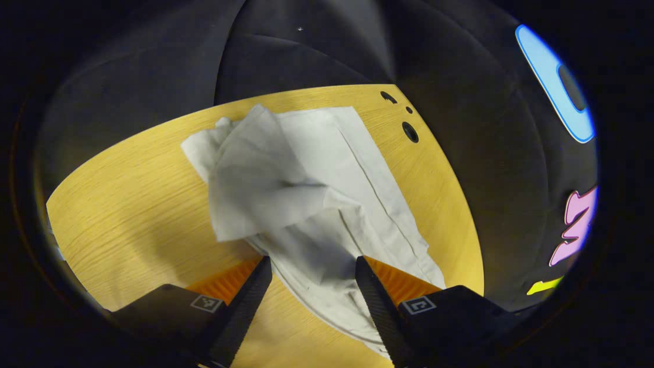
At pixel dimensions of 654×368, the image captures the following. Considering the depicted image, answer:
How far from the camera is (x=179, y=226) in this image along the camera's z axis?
0.357 feet

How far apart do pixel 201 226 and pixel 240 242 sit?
3.5cm

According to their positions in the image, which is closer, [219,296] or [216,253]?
[219,296]

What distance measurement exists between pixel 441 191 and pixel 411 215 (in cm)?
16.3

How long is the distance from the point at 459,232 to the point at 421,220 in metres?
0.206

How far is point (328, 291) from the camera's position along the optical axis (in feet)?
0.497

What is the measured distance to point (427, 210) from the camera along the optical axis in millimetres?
299

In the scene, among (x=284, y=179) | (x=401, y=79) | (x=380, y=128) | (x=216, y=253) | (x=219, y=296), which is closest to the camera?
(x=219, y=296)

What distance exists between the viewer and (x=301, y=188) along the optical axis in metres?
0.170

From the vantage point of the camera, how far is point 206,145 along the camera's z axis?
13.5 cm

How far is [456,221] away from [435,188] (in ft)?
0.448

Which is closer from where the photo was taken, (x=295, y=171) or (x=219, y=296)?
(x=219, y=296)

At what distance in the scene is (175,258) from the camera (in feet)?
0.321

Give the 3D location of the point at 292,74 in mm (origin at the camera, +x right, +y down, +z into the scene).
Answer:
(-81, -305, 380)

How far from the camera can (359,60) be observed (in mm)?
372

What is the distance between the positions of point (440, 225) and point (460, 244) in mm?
143

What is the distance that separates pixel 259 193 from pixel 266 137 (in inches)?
2.43

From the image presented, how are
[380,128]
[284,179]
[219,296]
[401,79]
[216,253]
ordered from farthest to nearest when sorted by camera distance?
[401,79]
[380,128]
[284,179]
[216,253]
[219,296]

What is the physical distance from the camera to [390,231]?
0.226 meters

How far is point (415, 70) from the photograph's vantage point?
1.165 feet

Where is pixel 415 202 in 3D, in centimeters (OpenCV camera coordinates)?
(14.6, 3.5, 28.3)

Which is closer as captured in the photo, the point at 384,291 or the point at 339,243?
the point at 384,291

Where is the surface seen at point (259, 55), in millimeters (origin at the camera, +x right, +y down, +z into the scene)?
(-153, -341, 319)
